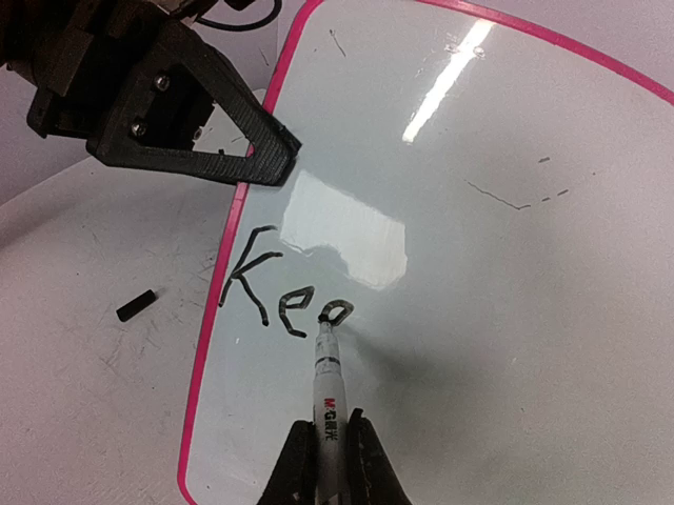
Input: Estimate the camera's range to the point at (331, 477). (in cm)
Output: I'd estimate 6.7 cm.
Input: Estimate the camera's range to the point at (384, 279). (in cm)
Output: I'd estimate 13.5 cm.
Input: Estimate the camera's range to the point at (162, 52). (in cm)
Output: I'd estimate 11.8 cm.
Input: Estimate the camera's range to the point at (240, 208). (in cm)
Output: I'd estimate 14.6 cm.
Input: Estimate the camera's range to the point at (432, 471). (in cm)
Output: I'd estimate 13.9 cm.
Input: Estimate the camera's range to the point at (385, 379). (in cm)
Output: I'd estimate 13.9 cm.
